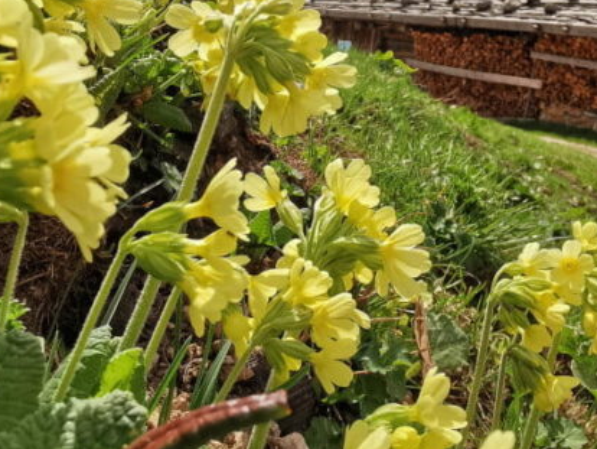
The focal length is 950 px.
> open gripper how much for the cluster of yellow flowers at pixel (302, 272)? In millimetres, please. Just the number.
69
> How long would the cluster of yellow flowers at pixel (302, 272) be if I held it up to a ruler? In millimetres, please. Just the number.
96
